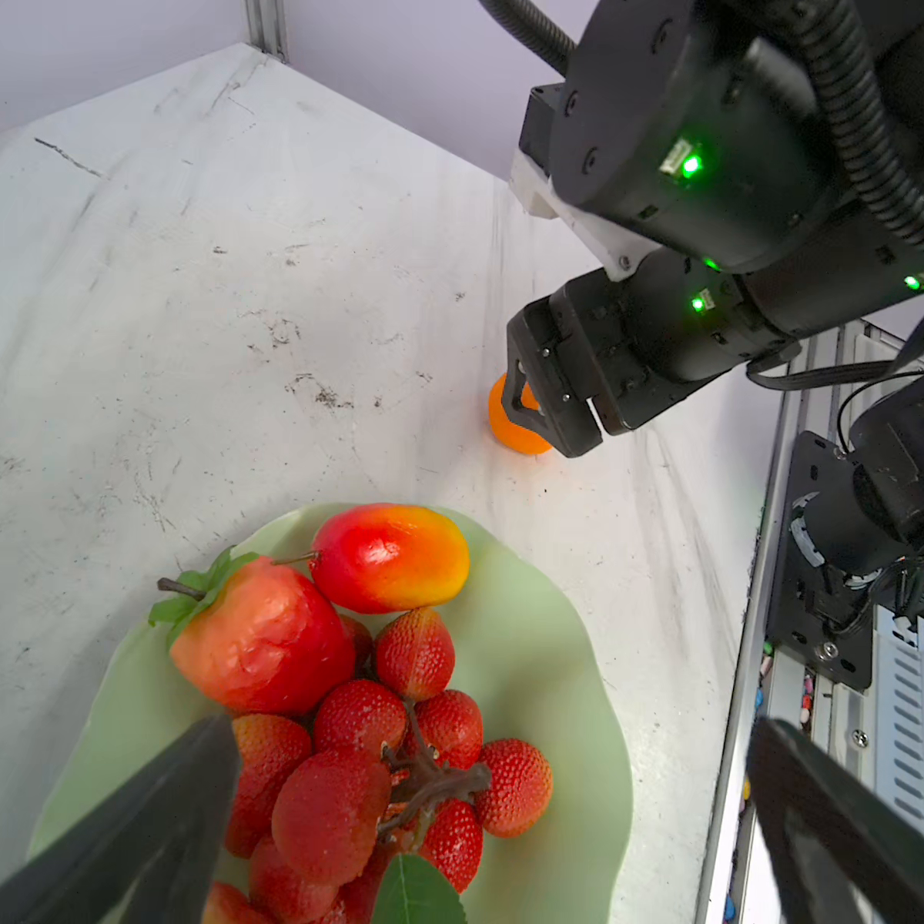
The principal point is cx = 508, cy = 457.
[request] Determine the 3D coordinates of the red-yellow mango in the camera frame, defined as x right, y down, z forward, and express them in meters.
[reply] (-0.048, 0.041, 0.224)
